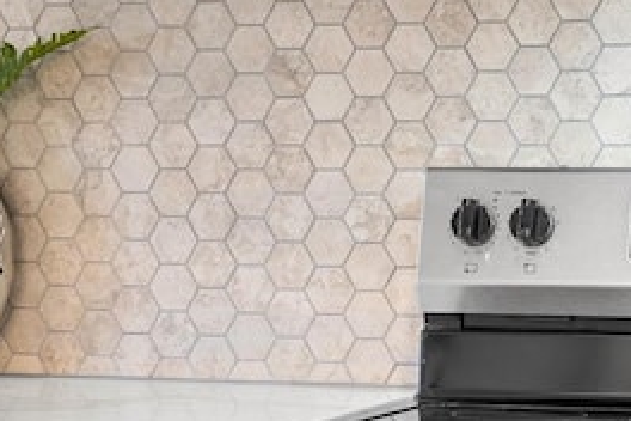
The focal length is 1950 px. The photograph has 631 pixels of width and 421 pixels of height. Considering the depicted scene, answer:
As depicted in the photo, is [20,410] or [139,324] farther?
[139,324]

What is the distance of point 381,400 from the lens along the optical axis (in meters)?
2.28

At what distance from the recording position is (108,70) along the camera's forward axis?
8.38 ft

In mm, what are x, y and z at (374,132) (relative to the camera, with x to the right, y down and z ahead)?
(74, -98, 2447)

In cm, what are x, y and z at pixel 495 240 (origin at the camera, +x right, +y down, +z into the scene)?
(21, 4, 228)

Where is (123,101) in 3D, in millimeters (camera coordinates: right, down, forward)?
(-249, -141, 2553)

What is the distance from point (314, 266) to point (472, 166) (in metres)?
0.24

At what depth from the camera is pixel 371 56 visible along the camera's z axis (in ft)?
8.03

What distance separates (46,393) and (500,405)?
55 cm

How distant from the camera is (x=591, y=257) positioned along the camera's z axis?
2241mm

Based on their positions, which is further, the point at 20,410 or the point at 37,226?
the point at 37,226

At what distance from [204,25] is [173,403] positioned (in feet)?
1.75

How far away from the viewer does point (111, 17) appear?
2.55m

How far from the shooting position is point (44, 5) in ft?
8.46

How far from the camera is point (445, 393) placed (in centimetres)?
232

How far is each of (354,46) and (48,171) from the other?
450mm

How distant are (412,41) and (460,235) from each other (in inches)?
11.0

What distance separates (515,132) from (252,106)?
1.13 ft

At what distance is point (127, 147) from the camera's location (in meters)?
2.56

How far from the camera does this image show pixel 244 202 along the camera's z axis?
251 cm
